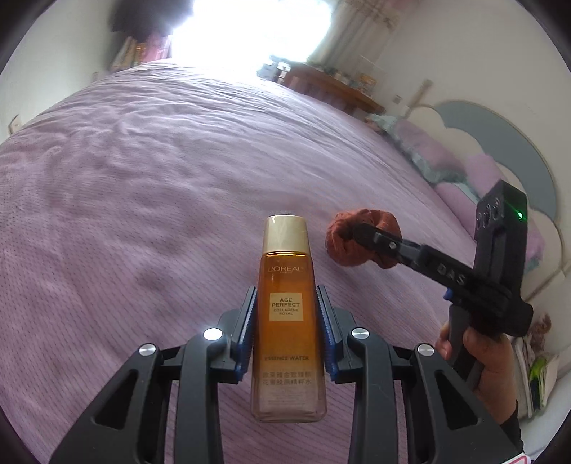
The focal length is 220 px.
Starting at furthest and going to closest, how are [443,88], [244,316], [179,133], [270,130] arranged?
[443,88], [270,130], [179,133], [244,316]

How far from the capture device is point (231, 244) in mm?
176

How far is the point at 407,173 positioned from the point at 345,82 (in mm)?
1788

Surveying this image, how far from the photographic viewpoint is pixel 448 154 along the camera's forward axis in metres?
1.001

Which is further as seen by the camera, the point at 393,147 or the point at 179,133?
the point at 393,147

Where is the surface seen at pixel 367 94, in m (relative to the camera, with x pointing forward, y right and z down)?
(2.045, 0.921, -1.561)

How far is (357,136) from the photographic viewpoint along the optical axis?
0.871 m

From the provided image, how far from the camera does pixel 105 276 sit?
108mm

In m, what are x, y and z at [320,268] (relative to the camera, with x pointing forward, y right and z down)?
(0.202, 0.032, 0.033)

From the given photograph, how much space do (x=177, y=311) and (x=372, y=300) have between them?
0.177 metres

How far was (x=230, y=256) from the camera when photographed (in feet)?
0.552

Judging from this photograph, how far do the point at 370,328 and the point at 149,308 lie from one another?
17.8cm

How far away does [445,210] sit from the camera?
0.774 metres

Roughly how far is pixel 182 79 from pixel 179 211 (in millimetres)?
594

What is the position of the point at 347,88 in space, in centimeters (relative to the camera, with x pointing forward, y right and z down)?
(177.7, 60.3, -140.5)

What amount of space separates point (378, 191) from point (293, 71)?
1755mm

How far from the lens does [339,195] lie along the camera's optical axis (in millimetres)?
327

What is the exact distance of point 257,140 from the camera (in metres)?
0.344

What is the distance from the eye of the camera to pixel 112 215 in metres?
0.139

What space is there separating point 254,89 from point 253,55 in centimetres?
173.0

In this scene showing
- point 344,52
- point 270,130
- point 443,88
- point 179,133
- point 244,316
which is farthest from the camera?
point 344,52

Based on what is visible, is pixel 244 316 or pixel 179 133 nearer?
pixel 244 316

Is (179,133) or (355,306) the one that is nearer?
(355,306)
